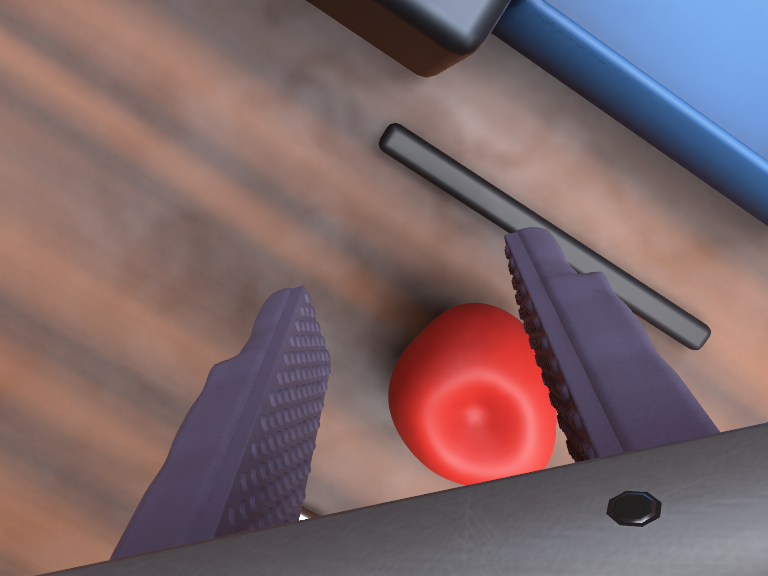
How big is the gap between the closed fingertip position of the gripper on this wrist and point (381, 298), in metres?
0.055

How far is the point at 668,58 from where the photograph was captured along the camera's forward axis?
228 millimetres

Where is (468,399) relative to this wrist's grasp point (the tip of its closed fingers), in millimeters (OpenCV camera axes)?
(16, 28, 17)

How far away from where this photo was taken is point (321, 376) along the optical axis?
0.585 ft

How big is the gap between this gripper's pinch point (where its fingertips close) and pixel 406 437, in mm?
46

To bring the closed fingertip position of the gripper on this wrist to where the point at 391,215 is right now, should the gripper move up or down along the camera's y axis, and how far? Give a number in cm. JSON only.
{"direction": "up", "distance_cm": 2.7}

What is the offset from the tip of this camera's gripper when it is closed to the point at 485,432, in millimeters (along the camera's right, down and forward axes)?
(21, 38, 20)

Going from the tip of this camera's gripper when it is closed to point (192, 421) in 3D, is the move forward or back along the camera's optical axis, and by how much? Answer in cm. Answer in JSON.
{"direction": "back", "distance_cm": 5.7}

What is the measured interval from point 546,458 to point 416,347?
0.048 m

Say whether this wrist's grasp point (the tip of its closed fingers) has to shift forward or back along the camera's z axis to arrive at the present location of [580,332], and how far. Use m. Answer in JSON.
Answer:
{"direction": "back", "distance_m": 0.066}

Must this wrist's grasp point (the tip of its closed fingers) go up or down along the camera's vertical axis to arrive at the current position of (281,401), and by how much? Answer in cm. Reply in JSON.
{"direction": "down", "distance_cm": 1.8}

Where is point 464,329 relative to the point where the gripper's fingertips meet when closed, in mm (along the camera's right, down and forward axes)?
(15, 8, 18)

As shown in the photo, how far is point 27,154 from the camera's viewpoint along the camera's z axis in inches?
8.74

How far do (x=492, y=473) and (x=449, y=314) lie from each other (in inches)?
1.86

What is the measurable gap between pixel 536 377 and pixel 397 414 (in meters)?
0.041

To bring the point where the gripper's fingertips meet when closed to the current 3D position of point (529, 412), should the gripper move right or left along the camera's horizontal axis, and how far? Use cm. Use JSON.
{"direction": "right", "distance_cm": 3.2}

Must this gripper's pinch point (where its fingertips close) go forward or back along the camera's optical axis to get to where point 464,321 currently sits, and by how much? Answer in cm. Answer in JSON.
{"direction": "forward", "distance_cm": 2.1}

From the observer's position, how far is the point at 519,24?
197mm

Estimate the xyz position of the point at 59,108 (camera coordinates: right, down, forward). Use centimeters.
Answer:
(-9.9, -5.5, 22.0)

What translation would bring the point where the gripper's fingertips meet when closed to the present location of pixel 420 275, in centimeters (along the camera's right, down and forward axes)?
(0.4, -0.8, 5.4)
